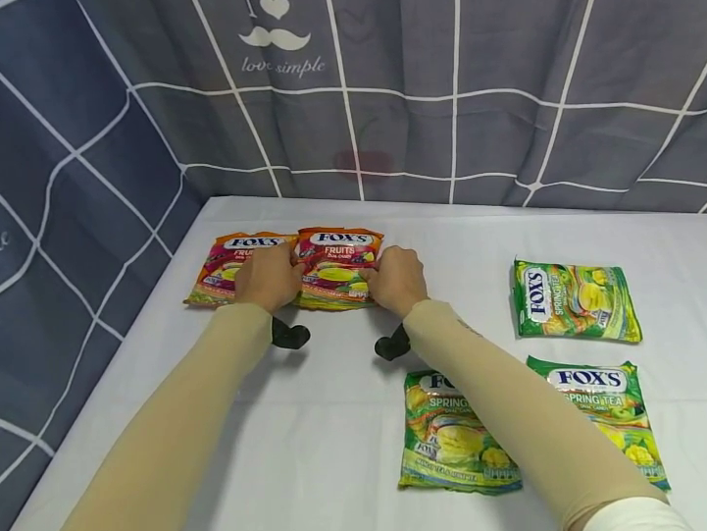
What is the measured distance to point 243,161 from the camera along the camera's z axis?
30.18 inches

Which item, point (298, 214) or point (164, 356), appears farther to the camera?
point (298, 214)

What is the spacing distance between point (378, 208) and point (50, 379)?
1.639 ft

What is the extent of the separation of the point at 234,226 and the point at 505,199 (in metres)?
0.463

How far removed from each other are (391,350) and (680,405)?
0.361 m

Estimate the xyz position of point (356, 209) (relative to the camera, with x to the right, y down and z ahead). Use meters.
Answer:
(0.005, -0.109, 0.795)

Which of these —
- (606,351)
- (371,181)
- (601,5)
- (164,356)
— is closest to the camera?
(601,5)

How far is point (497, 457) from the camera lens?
491mm

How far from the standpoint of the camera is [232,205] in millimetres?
843

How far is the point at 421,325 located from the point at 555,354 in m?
0.215

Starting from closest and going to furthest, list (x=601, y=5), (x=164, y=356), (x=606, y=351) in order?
(x=601, y=5), (x=606, y=351), (x=164, y=356)

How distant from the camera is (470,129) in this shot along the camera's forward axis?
642 mm

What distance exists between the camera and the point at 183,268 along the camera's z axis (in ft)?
2.455

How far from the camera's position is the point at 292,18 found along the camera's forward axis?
54.0 centimetres

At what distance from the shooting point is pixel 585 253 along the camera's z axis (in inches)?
26.13

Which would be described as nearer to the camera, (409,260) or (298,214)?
(409,260)

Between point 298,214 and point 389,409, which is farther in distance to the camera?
point 298,214

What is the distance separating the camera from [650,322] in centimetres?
57.6

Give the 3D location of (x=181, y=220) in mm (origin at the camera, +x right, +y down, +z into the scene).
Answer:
(-278, -84, 795)

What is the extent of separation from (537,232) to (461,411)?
0.358 m

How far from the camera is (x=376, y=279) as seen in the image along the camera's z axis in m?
0.598

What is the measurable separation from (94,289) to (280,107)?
35.8 cm

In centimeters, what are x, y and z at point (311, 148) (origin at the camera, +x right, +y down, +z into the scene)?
(-6.5, -20.4, 72.1)
